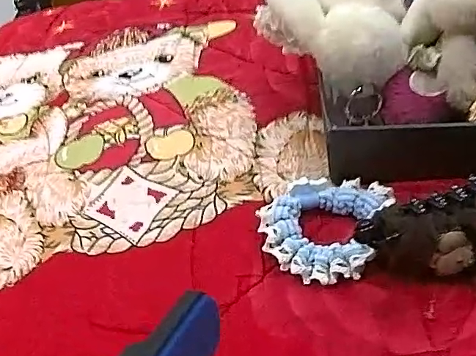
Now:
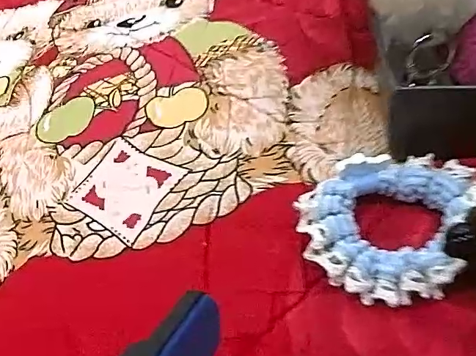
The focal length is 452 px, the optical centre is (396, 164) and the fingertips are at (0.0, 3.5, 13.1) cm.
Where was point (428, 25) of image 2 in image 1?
[359, 81]
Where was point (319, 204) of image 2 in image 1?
[273, 212]
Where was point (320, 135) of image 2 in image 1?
[279, 167]
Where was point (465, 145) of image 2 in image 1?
[388, 171]
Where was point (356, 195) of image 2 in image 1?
[301, 207]
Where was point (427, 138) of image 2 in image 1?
[356, 166]
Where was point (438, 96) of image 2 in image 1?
[363, 135]
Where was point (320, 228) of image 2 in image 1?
[273, 229]
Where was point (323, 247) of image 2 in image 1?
[275, 242]
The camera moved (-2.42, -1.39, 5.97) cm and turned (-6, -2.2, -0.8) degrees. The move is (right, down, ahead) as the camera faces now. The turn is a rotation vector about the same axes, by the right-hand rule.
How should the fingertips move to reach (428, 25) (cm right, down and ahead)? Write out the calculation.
Match in image 1: (359, 81)
Lens distortion: small
Without the rotation = (359, 81) rotated by (6, 2.2, 0.8) degrees = (377, 31)
Shift in x = 377 - 428 = -51 px
Pixels from centre = 377 - 396 = -19 px
Depth = (focal length * move right - pixels from centre * move ahead) / shift = (452 * (-2.42) - (-19) * 5.97) / (-51) = (-1093.84 - (-113.43)) / (-51) = -980.41 / (-51) = 19.2 cm
Right of the camera ~ 1.4 cm
Down from the camera ~ -6.1 cm
Offset = (right, down, depth) - fingertips = (1.4, -6.1, 19.2) - (0.0, 3.5, 13.1) = (1.4, -9.6, 6.1) cm
Would closing now pinch that exact spot? no
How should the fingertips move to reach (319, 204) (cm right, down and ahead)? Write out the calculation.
Match in image 1: (273, 212)
Lens distortion: small
Without the rotation = (273, 212) rotated by (6, 2.2, 0.8) degrees = (292, 163)
Shift in y = 163 - 204 = -41 px
Pixels from centre = 163 - 164 = -1 px
Depth = (focal length * move down - pixels from centre * move ahead) / shift = (452 * (-1.39) - (-1) * 5.97) / (-41) = (-628.28 - (-5.97)) / (-41) = -622.31 / (-41) = 15.2 cm
Right of the camera = (x - centre x) * depth / focal length = (319 - 396) * 15.2 / 452 = -2.6 cm
Down from the camera = (y - centre y) * depth / focal length = (204 - 164) * 15.2 / 452 = 1.3 cm
Offset = (right, down, depth) - fingertips = (-2.6, 1.3, 15.2) - (0.0, 3.5, 13.1) = (-2.6, -2.2, 2.1) cm
Would closing now pinch that exact spot? no
